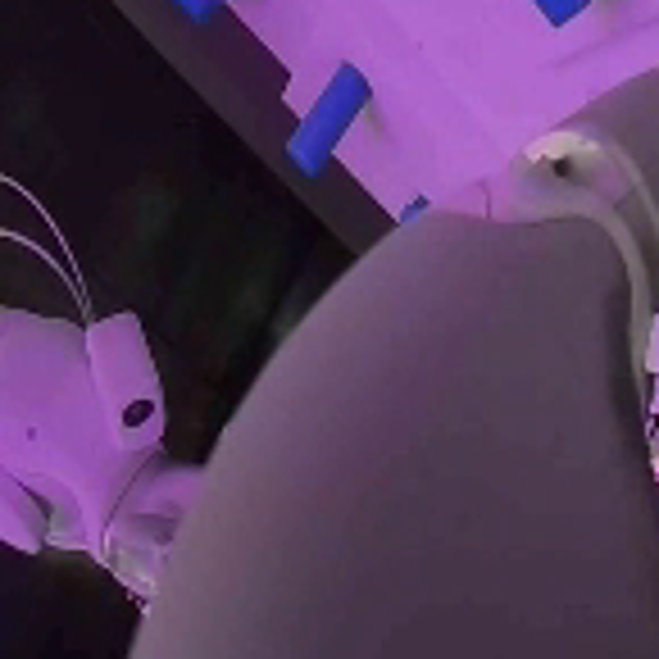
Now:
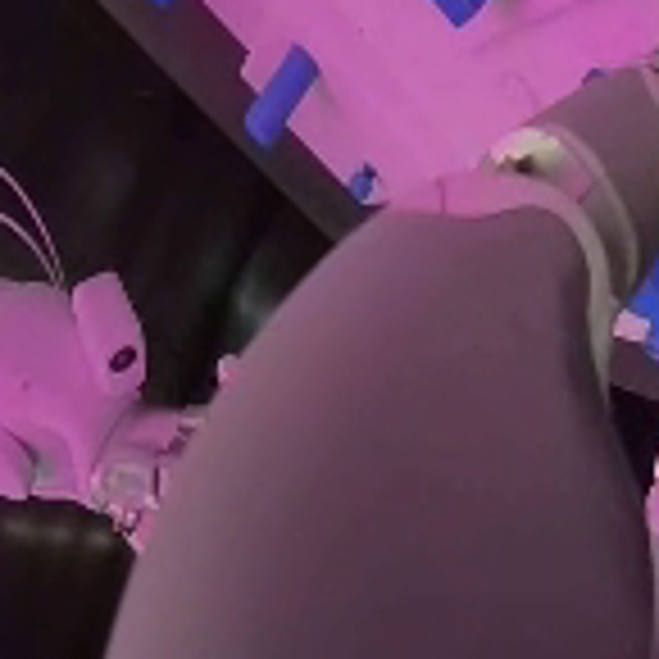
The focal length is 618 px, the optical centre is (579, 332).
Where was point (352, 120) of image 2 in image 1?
[406, 147]
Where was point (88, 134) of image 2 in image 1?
[128, 164]
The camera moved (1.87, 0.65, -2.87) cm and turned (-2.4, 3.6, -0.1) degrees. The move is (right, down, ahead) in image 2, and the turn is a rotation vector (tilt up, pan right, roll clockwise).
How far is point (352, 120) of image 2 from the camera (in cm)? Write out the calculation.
Same point in image 1: (406, 147)
Lens distortion: too large to triangulate
Depth by eye ≈ 28.4 cm
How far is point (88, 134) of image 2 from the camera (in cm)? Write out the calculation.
Same point in image 1: (128, 164)
Lens distortion: too large to triangulate
Depth by eye ≈ 109.8 cm
